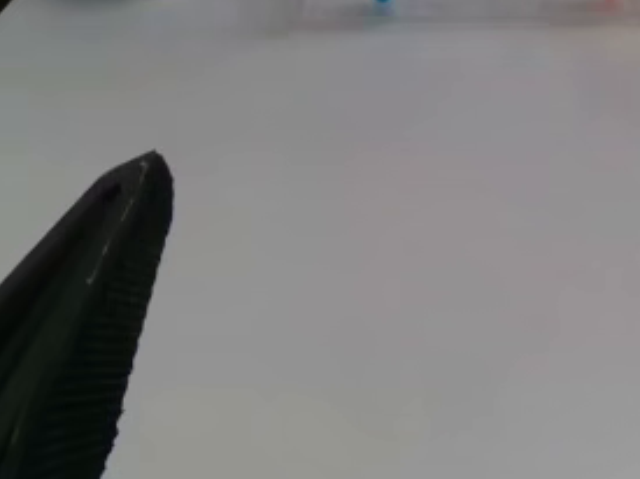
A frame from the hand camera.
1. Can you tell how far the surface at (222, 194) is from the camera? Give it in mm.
362 mm
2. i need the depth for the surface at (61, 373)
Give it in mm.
79 mm
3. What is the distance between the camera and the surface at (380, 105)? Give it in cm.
40.7 cm
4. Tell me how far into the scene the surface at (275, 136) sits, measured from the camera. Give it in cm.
39.4 cm
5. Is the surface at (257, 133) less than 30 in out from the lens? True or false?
true
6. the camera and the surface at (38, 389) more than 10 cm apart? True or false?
false
